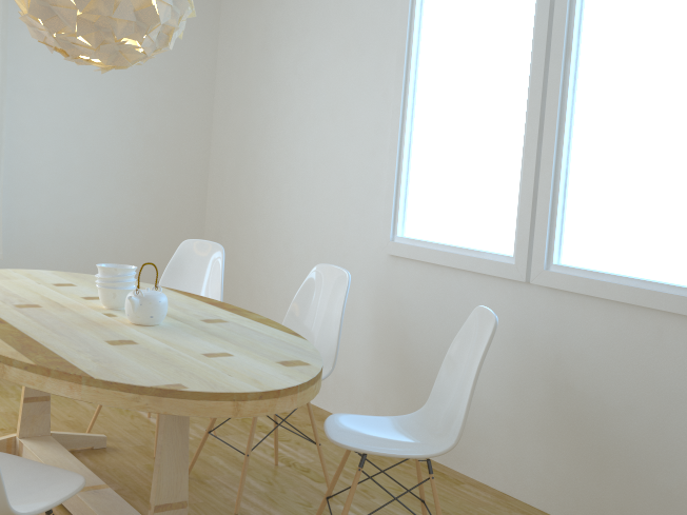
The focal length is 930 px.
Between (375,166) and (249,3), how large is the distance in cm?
167

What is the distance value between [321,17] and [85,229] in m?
1.94

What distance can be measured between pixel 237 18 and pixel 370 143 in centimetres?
163

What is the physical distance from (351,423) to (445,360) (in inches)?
15.2

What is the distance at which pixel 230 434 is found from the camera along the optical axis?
4464mm

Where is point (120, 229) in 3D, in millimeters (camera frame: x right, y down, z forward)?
(-1396, -177, 5765)

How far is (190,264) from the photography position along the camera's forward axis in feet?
14.7

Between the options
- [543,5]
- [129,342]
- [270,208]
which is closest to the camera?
[129,342]

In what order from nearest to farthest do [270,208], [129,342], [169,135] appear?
[129,342] < [270,208] < [169,135]

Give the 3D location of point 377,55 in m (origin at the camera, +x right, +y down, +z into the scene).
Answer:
(0.17, -1.03, 4.69)

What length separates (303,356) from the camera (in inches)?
114

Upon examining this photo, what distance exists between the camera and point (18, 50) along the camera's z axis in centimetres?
522

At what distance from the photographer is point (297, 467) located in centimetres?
410

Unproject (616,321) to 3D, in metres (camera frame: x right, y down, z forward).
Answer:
(1.01, 0.24, 3.58)

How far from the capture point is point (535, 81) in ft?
12.5

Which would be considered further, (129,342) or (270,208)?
(270,208)

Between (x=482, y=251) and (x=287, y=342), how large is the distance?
1.31 meters

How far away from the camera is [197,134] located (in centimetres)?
600

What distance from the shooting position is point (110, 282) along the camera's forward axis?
3348mm

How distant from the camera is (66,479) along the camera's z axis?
94.0 inches

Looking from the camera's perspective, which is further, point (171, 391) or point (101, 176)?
point (101, 176)

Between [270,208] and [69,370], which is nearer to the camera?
[69,370]

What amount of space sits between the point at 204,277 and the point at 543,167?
1.66m
